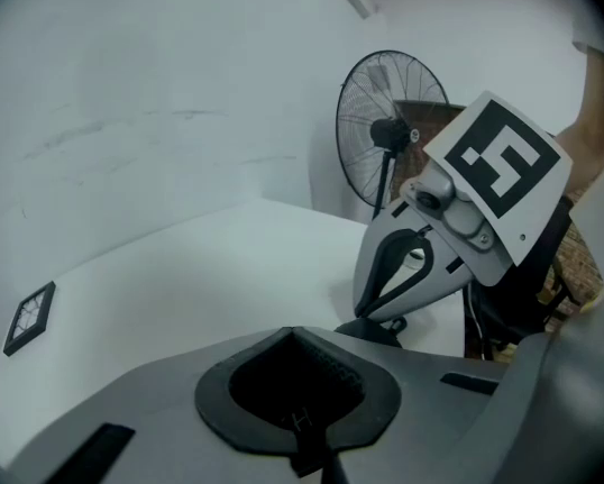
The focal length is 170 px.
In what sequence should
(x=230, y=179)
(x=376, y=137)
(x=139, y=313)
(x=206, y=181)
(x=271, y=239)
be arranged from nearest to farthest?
(x=139, y=313)
(x=271, y=239)
(x=206, y=181)
(x=230, y=179)
(x=376, y=137)

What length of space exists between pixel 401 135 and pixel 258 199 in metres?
0.727

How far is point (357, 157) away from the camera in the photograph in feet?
2.343

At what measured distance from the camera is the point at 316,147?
2.511 feet

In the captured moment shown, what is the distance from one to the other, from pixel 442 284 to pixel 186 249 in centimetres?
37.8

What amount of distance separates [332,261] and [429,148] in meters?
0.211

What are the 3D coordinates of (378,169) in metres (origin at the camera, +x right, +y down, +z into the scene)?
(0.424, -0.399, 0.861)

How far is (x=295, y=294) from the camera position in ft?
0.700

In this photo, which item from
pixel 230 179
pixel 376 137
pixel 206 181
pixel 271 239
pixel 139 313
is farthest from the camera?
pixel 376 137

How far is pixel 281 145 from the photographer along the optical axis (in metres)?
0.596

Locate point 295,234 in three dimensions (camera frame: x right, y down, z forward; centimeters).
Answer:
(-1.3, -1.7, 36.1)

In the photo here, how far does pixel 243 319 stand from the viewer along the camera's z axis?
0.175m

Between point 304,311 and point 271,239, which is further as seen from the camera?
point 271,239

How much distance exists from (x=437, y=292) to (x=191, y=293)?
0.272 metres

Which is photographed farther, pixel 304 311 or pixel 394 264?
pixel 304 311

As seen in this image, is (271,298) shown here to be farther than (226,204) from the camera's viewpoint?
No

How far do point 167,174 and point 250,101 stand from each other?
345 millimetres

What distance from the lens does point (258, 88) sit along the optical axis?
43.7 cm

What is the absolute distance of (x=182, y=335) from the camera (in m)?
0.146

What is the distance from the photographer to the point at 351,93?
0.539 m

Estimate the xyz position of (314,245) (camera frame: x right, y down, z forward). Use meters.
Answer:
(0.025, 0.006, 0.322)

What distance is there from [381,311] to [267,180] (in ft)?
1.902

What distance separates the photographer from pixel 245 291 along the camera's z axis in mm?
213
